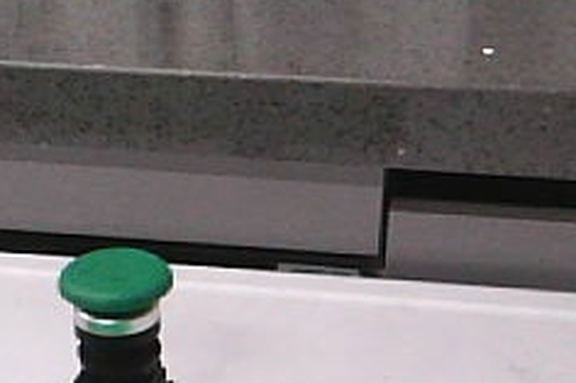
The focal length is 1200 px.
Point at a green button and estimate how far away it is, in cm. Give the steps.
Location: (115, 284)
Edge pixels: (59, 281), (172, 281)
Span in pixels = 172 − 59 = 113 px
True span ≈ 3.7 cm
Depth = focal length × true span ÷ span in pixels = 1200 × 3.7 ÷ 113 = 39.3 cm
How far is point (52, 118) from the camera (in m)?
0.539
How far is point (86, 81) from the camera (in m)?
0.529
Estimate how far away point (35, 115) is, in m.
0.540
